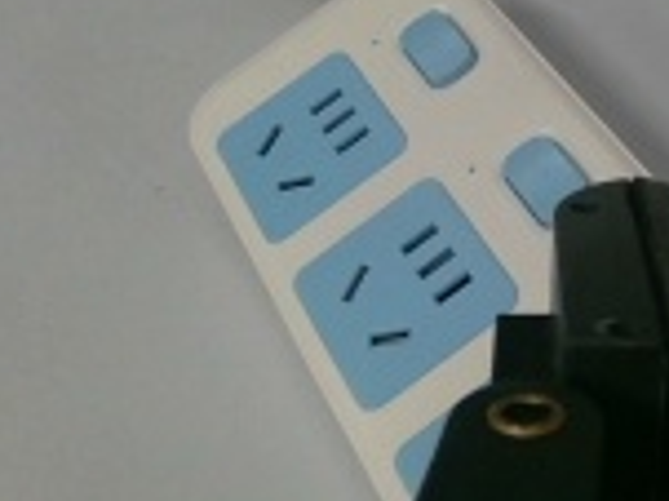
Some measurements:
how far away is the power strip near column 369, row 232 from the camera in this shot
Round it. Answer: 18 centimeters.
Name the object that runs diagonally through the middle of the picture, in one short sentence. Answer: It is a power strip.
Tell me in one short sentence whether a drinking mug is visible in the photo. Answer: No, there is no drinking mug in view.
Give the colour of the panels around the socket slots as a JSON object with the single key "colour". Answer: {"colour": "blue"}
